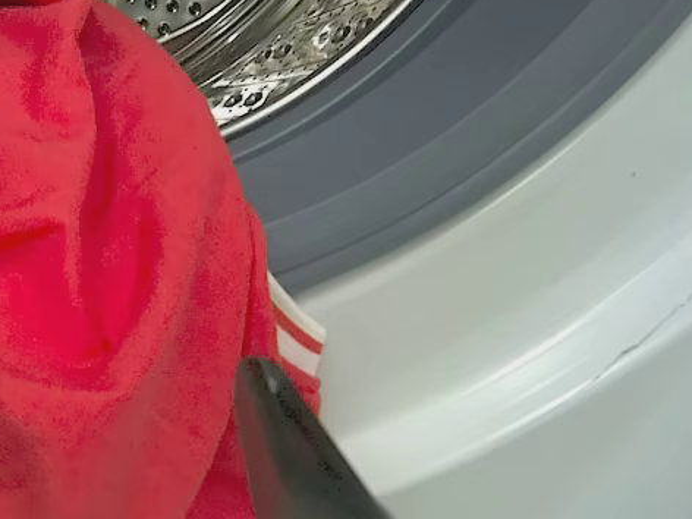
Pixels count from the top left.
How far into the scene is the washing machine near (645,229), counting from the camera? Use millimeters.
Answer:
245
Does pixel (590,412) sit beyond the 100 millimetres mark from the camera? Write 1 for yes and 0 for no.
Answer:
1
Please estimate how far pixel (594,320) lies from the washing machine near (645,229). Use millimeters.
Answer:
31
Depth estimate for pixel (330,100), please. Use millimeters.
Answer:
237
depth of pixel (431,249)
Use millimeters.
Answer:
222
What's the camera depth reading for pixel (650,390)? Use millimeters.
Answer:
272
